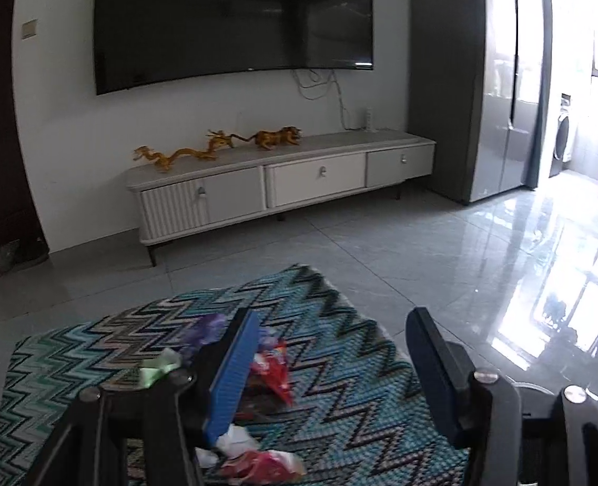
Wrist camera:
In this photo, does the grey fridge located at (474, 74) lie less than 1.2 meters from the point the shot was taken from?
[A] Yes [B] No
=> [B] No
Measured from the camera, is the wall TV located at (232, 6) farther than the zigzag rug located at (337, 401)?
[A] Yes [B] No
=> [A] Yes
Is it the white TV cabinet located at (285, 180) or the red wrapper located at (275, 373) that's farther from the camera?
[A] the white TV cabinet [B] the red wrapper
=> [A] the white TV cabinet
